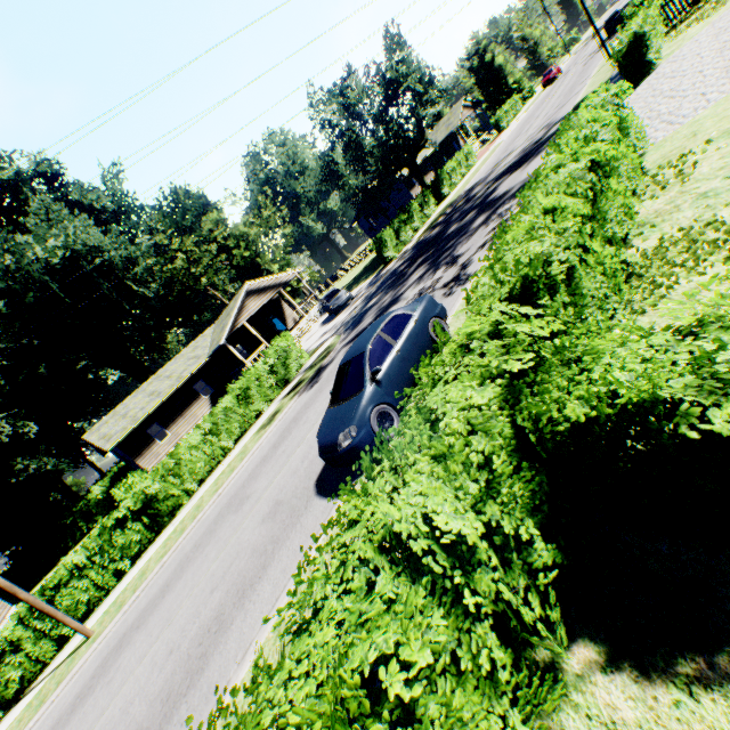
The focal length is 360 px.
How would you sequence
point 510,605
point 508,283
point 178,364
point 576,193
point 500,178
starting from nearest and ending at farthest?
point 510,605
point 508,283
point 576,193
point 500,178
point 178,364

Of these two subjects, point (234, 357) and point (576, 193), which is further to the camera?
point (234, 357)

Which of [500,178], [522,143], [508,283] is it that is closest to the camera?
[508,283]

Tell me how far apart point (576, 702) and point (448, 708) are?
1.20 metres

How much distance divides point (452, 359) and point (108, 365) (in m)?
55.9

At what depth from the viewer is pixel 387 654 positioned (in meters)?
2.20

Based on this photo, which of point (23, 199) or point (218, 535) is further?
point (23, 199)

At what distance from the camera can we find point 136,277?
140 ft

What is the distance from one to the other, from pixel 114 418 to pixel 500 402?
35.7m

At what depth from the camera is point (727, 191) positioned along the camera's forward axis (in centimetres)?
589

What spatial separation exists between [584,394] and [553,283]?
7.24 feet

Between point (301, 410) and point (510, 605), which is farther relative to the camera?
point (301, 410)

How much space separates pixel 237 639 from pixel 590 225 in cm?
911

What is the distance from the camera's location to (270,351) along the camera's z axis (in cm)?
2044

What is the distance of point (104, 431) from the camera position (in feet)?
96.6

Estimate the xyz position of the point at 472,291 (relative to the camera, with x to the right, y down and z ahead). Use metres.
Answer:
(1.49, -1.02, 5.04)

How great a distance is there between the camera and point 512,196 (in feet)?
53.8

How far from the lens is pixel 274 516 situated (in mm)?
9047

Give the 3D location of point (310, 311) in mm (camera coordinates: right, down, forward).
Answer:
(-5172, -5063, 34844)

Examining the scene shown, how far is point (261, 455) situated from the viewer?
45.7 feet

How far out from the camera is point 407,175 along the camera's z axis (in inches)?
1903

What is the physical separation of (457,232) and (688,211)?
13676 millimetres

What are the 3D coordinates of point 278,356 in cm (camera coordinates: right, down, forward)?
(-511, -51, 2167)
